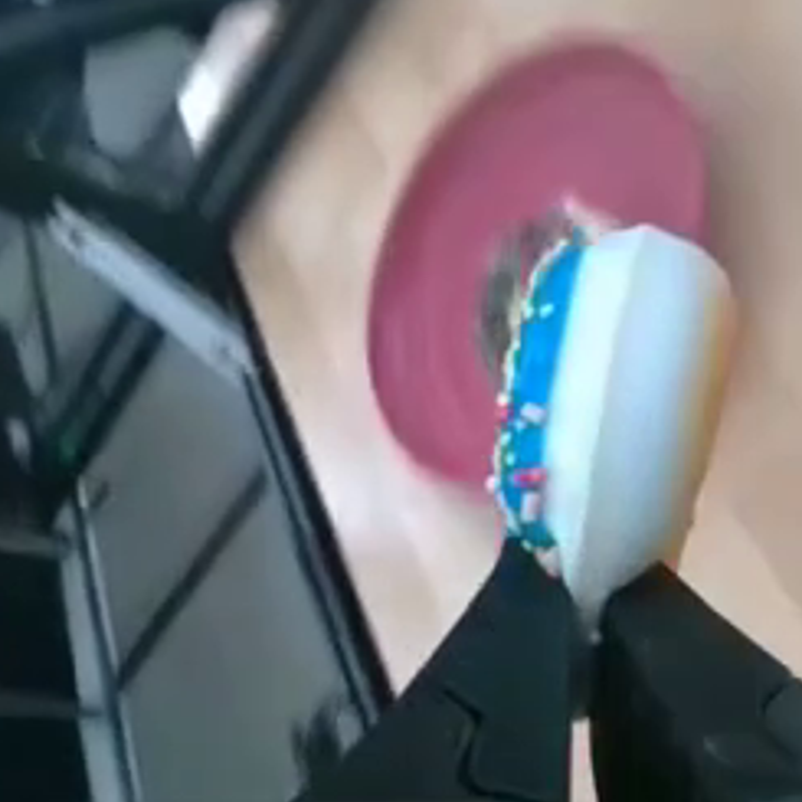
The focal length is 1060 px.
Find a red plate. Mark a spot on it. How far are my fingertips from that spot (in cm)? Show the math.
Where the fingertips would meet: pixel (594, 588), depth ≈ 10.9 cm
Red plate: pixel (571, 132), depth ≈ 47.1 cm
Forward = object depth - fingertip depth = 47.1 - 10.9 = 36.2 cm
Right of the fingertips ≈ 2.5 cm
Down from the fingertips ≈ -14.2 cm
Total distance = sqrt(forward^2 + right^2 + down^2) = sqrt(36.2^2 + 2.5^2 + (-14.2)^2) = 39.0 cm
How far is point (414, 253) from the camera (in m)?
0.53
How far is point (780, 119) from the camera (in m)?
0.40
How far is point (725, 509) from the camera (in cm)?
37.6
